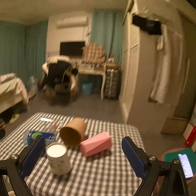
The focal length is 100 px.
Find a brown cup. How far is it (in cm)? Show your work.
Location: (73, 134)
Edges: (62, 141), (86, 124)
Span in pixels = sqrt((86 - 62)^2 + (141 - 124)^2) = 29 px
Physical span: about 11.0 cm
Depth = focal length * physical span / span in pixels = 100 * 11.0 / 29 = 37.9 cm
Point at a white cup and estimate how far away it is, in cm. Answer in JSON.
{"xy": [58, 159], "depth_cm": 21.1}
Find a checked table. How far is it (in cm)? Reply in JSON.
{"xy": [100, 181], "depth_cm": 21.7}
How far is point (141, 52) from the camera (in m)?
0.815
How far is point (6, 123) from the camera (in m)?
1.191
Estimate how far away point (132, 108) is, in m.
1.096
